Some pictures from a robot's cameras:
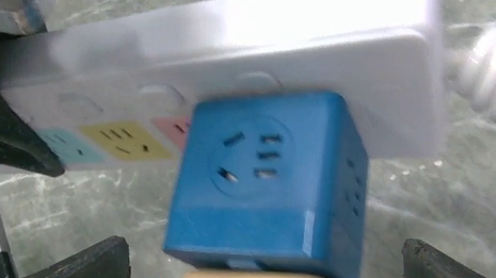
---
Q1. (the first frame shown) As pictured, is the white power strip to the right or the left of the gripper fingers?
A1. Left

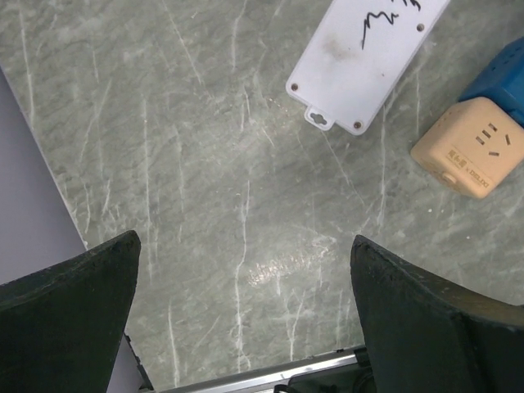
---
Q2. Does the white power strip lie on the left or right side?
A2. Right

